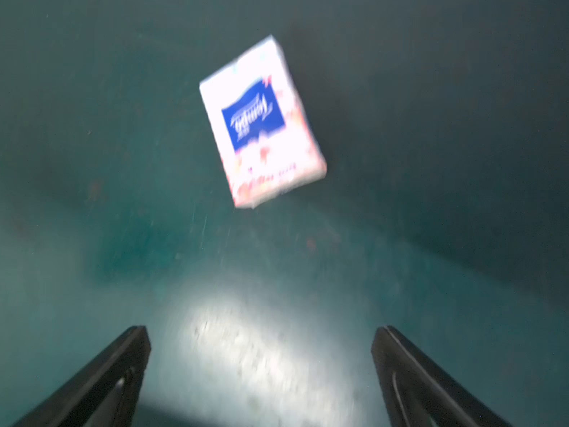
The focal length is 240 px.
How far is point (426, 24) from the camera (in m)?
0.137
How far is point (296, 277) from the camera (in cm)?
16.0
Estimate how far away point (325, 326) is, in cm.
15.3
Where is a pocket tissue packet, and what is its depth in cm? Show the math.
Position in the image: (261, 121)
Edge pixels: (232, 61), (283, 192)
Apparent size = √((283 − 232)² + (192 − 61)²) = 141 px
True size ≈ 7.8 cm
Depth = focal length × true size / apparent size = 240 × 7.8 / 141 = 13.3 cm
